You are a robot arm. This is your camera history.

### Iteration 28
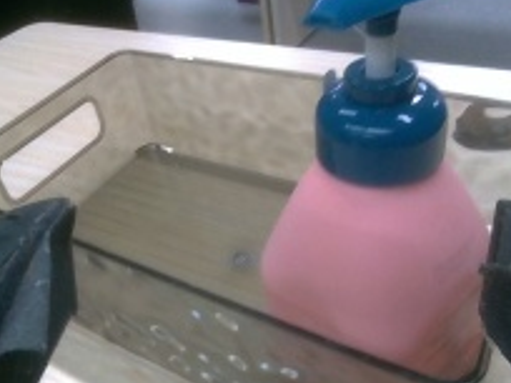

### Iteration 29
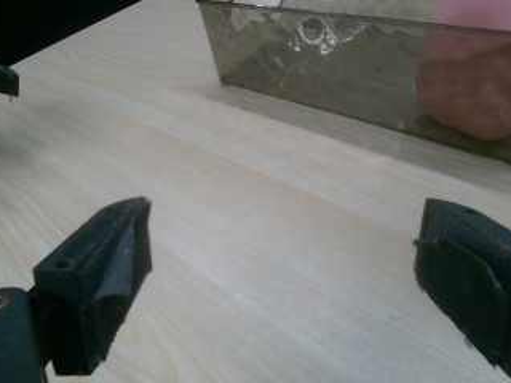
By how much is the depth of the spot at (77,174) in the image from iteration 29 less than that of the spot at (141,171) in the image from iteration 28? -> 10.0 cm
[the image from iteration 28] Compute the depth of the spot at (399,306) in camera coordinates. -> around 16.2 cm
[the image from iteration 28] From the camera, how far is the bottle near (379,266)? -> around 15.9 cm
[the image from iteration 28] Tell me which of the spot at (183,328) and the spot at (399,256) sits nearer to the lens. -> the spot at (399,256)
